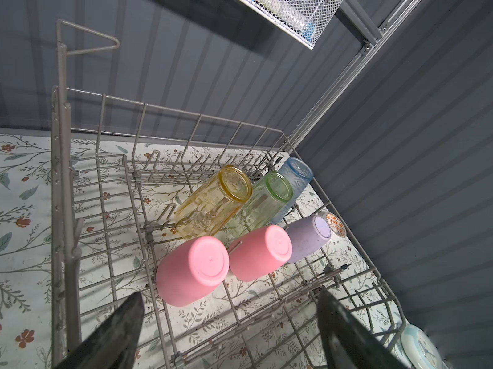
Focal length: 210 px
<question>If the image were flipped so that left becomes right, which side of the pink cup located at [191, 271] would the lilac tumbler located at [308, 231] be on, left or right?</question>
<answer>left</answer>
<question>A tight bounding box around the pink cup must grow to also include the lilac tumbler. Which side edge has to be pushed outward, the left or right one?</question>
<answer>right</answer>
